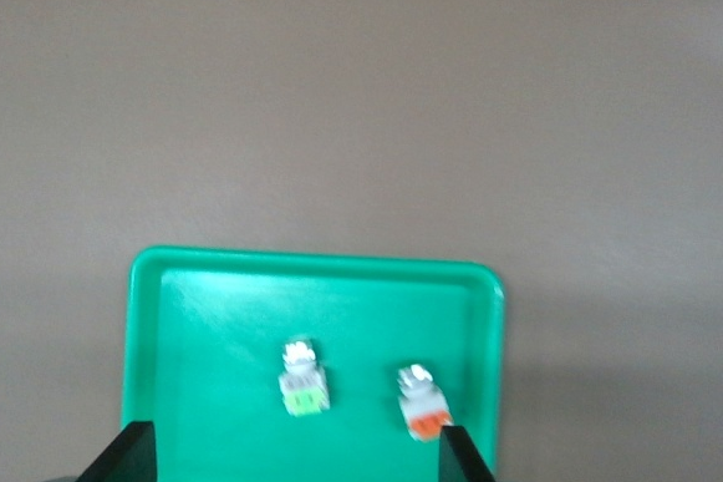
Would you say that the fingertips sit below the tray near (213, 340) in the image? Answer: Yes.
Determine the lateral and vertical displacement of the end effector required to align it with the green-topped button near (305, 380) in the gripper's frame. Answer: The alignment correction needed for the green-topped button near (305, 380) in the gripper's own frame is 1.0 cm to the left and 5.5 cm down.
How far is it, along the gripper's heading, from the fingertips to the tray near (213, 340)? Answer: Counting only the direction the gripper points, the tray near (213, 340) is ahead of the jaw tips by 29.2 cm.
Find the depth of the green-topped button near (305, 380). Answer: The green-topped button near (305, 380) has a depth from the camera of 41.9 cm.
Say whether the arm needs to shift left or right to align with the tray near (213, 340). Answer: In the photo, the tray near (213, 340) is found to the left of the gripper.
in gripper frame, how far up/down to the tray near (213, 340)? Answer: The up/down move of the end effector in its own frame that lines it up with the tray near (213, 340) is 3.0 cm down.
